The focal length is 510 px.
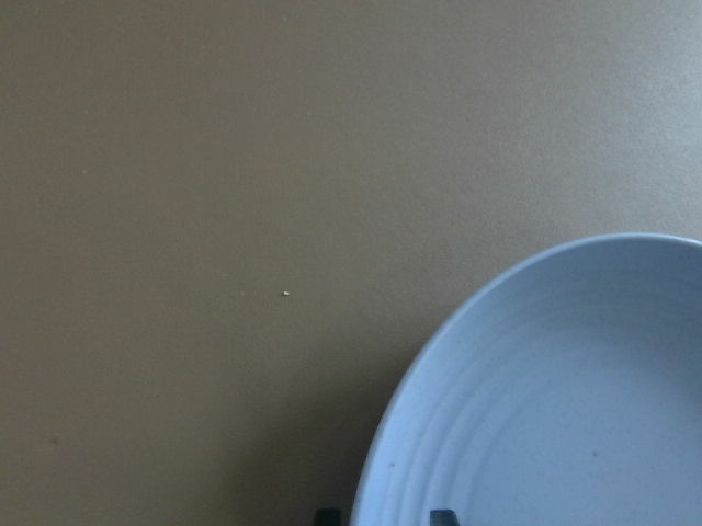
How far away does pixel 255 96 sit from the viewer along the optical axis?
0.633 feet

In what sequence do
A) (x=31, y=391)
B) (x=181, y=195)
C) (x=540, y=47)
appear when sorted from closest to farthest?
(x=31, y=391) → (x=181, y=195) → (x=540, y=47)

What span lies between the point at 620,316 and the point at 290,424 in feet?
0.400

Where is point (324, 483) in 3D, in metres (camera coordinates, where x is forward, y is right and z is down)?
(0.165, -0.009, 0.070)

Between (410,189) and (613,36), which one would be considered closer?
(410,189)

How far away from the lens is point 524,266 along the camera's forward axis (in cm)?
16.0

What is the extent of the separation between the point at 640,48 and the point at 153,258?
9.42 inches

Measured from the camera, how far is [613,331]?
18.4 centimetres

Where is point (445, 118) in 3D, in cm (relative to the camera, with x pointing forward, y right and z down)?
(20.9, 3.9, -6.0)

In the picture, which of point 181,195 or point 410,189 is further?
point 410,189

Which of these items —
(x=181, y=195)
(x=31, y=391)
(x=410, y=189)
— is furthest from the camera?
(x=410, y=189)

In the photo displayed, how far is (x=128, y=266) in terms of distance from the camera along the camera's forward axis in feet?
0.552

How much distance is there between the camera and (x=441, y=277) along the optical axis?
19.2cm

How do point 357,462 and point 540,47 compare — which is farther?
point 540,47

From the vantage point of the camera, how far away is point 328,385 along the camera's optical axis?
173mm

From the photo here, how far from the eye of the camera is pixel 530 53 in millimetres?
228

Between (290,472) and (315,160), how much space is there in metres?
0.110

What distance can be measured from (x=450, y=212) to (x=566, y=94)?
8.4 centimetres

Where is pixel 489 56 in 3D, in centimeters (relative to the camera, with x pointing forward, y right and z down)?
(22.2, 6.0, -9.1)

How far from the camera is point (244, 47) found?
0.197 m

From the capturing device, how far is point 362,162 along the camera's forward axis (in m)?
0.196

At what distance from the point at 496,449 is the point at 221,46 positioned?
0.582ft
